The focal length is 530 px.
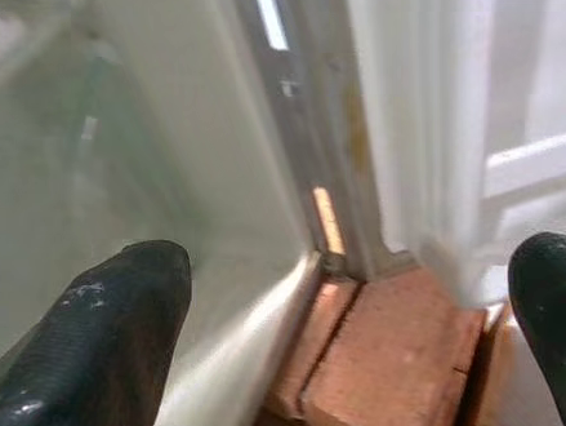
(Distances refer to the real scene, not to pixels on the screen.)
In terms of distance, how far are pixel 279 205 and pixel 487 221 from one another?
0.161 metres

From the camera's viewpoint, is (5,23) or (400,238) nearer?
(5,23)

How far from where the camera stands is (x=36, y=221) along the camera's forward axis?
307 mm

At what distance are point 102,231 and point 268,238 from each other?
122 mm

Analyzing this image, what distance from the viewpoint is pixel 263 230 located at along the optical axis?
40.8 centimetres

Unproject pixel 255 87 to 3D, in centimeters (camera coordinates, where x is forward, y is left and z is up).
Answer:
(29.9, 1.5, 7.0)

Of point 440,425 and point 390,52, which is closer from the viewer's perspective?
point 390,52

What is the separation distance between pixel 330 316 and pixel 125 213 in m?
0.184

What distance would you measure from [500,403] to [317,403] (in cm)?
26.8

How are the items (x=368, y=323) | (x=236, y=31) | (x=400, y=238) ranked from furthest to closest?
1. (x=368, y=323)
2. (x=400, y=238)
3. (x=236, y=31)

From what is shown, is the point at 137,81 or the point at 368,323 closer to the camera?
the point at 137,81

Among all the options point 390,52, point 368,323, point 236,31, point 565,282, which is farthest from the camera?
point 368,323

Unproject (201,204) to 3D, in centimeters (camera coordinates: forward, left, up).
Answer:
(41.2, 6.2, 0.6)

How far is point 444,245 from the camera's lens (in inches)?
11.06

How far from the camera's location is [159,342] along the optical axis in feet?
0.274

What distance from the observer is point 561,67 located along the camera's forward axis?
0.956 ft

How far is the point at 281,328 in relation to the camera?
396 mm

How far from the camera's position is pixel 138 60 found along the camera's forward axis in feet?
1.019

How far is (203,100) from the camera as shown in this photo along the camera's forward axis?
31.7cm

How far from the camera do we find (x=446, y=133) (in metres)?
0.217

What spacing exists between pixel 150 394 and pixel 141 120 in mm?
293

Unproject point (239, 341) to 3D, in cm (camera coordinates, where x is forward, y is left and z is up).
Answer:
(38.9, 3.2, -9.5)

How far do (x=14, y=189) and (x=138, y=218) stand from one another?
0.324 feet
